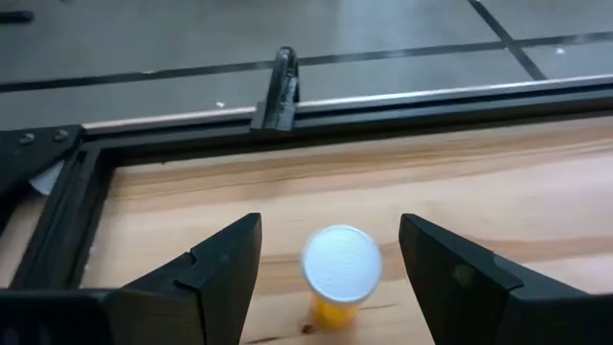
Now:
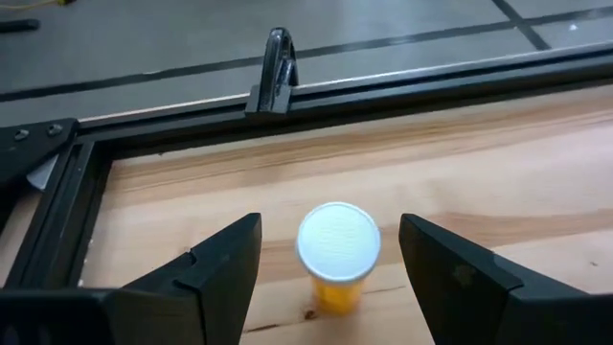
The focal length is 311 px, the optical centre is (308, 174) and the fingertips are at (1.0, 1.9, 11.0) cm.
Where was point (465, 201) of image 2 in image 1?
[457, 224]
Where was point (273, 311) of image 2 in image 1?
[270, 325]
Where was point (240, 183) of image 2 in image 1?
[241, 197]
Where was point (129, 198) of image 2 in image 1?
[131, 207]
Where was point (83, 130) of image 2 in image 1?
[89, 137]
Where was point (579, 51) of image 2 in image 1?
[569, 85]
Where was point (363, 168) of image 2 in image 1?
[361, 187]
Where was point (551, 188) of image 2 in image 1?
[538, 214]
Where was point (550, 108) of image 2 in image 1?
[538, 138]
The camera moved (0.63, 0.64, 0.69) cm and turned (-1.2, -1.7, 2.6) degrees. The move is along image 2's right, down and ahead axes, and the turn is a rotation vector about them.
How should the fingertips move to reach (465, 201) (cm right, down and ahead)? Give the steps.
Same point in image 1: (457, 224)
Lens distortion: small
Corrected for the turn = (457, 224) rotated by (1.2, 1.7, -2.6) degrees = (470, 211)
Shift in y = 211 - 201 = 10 px
Pixels from centre = 211 - 174 = 37 px
Depth = (focal length * move down - pixels from centre * move ahead) / shift = (311 * 0.64 - 37 * 0.69) / 10 = (199.04 - 25.53) / 10 = 173.51 / 10 = 17.4 cm
Right of the camera = (x - centre x) * depth / focal length = (465 - 308) * 17.4 / 311 = 8.8 cm
Down from the camera = (y - centre y) * depth / focal length = (201 - 174) * 17.4 / 311 = 1.5 cm
From the fingertips = (right, down, depth) - fingertips = (8.8, 1.5, 17.4) - (1.0, 1.9, 11.0) = (7.8, -0.4, 6.4) cm
Between the fingers? no
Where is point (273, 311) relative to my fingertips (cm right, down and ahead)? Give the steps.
Same point in image 1: (270, 325)
Lens distortion: small
Corrected for the turn = (270, 325) rotated by (1.2, 1.7, -2.6) degrees = (286, 318)
Shift in x = 286 - 273 = 13 px
Pixels from centre = 286 - 308 = -22 px
Depth = (focal length * move right - pixels from centre * move ahead) / shift = (311 * 0.63 - (-22) * 0.69) / 13 = (195.93 - (-15.18)) / 13 = 211.11 / 13 = 16.2 cm
Right of the camera = (x - centre x) * depth / focal length = (273 - 308) * 16.2 / 311 = -1.8 cm
Down from the camera = (y - centre y) * depth / focal length = (311 - 174) * 16.2 / 311 = 7.1 cm
From the fingertips = (right, down, depth) - fingertips = (-1.8, 7.1, 16.2) - (1.0, 1.9, 11.0) = (-2.8, 5.2, 5.2) cm
Between the fingers? no
